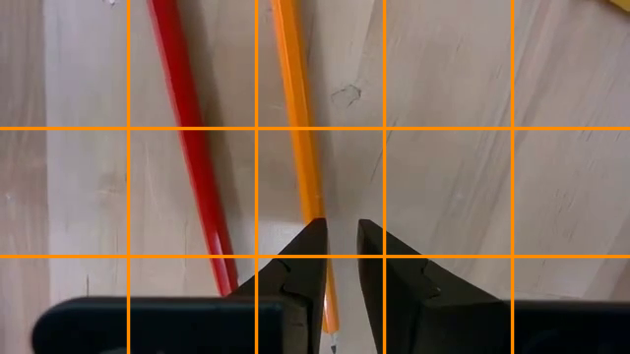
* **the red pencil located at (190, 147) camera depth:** 9.6 cm
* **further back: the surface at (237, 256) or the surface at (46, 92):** the surface at (237, 256)
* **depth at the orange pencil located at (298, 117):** 9.8 cm
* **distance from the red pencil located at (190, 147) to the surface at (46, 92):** 4.1 cm
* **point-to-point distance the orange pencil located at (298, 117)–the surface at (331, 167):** 2.1 cm
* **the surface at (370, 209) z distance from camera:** 11.6 cm
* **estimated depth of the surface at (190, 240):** 10.9 cm
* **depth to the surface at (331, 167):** 10.9 cm
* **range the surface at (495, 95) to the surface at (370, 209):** 5.9 cm
